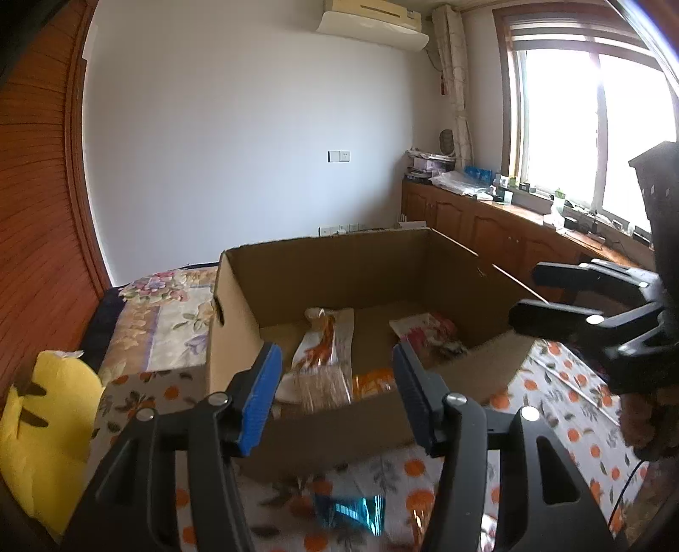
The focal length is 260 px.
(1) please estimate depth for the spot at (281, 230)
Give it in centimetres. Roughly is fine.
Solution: Roughly 191 centimetres.
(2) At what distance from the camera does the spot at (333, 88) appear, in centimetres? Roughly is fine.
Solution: The camera is 152 centimetres from the spot at (333, 88).
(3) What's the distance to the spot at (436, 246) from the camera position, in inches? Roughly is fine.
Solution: Around 14 inches.
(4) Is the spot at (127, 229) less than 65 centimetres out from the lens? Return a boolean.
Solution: False
